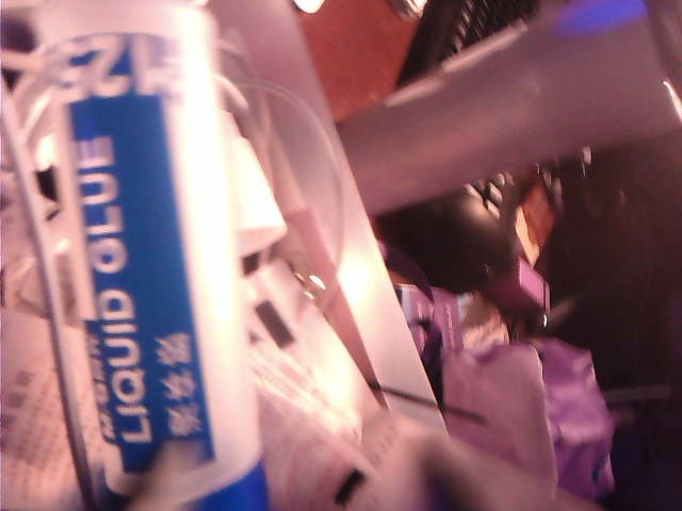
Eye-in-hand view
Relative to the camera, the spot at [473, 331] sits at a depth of 0.395 m.
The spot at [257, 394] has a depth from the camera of 0.146 m.
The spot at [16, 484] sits 0.105 m from the camera.
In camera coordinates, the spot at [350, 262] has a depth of 0.186 m.
